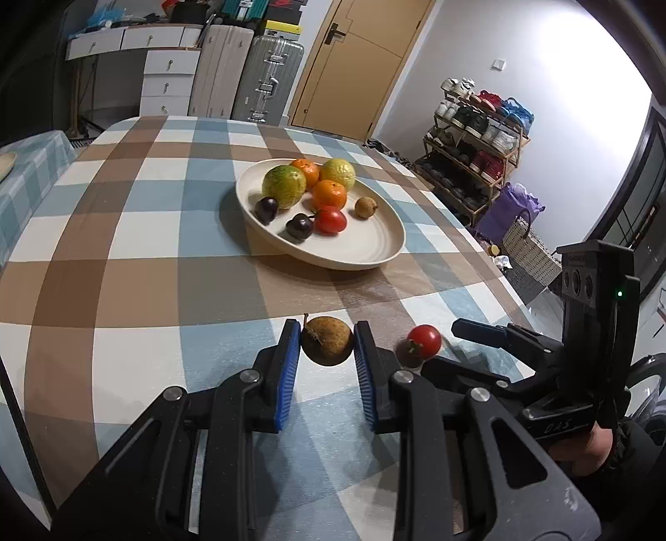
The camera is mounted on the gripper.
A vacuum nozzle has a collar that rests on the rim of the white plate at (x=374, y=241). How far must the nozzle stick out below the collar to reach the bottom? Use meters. 0.025 m
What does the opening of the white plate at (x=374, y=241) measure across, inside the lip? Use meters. 0.177 m
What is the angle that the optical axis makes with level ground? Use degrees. 41°
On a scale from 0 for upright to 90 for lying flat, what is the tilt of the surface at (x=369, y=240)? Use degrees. 88°
